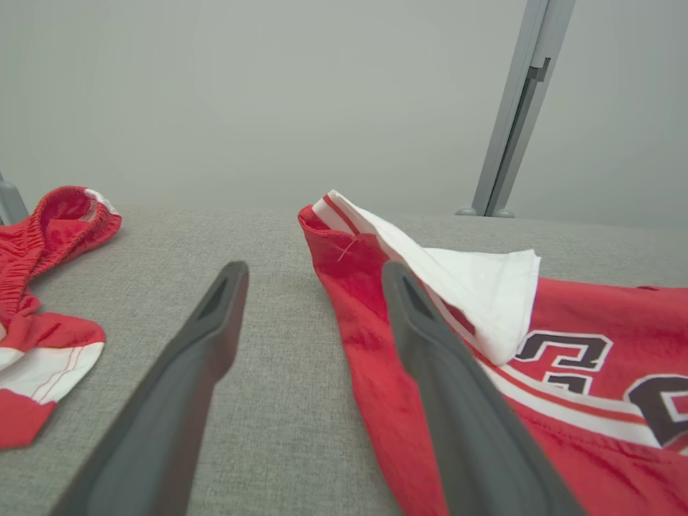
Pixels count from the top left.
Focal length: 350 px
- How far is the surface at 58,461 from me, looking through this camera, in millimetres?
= 150
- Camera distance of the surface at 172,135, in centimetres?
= 61.9
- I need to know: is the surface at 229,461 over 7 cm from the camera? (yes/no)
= Yes.
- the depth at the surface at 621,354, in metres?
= 0.189
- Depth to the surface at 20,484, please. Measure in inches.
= 5.6
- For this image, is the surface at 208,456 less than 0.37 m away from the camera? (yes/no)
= Yes.
